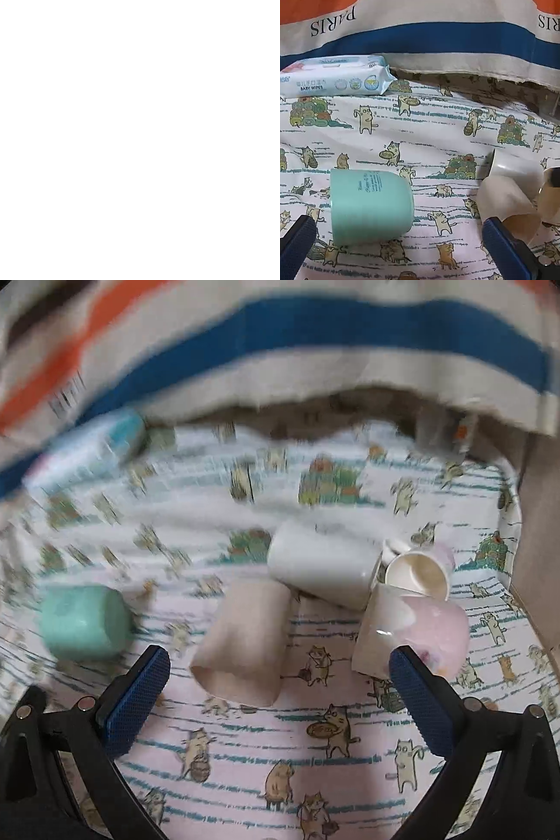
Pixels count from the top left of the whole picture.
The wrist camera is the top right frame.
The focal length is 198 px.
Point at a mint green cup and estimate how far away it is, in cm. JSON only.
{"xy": [370, 204], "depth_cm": 19.0}
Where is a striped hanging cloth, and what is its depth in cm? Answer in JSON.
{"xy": [386, 6], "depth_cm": 29.3}
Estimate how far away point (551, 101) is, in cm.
35.5
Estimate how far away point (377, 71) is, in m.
0.30
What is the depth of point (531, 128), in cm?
36.8
